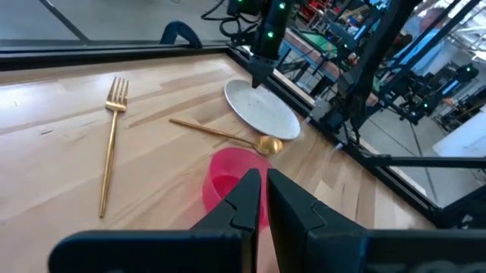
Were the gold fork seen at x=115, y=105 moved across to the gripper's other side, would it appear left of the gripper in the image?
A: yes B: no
B
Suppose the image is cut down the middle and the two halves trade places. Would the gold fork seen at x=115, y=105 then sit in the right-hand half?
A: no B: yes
B
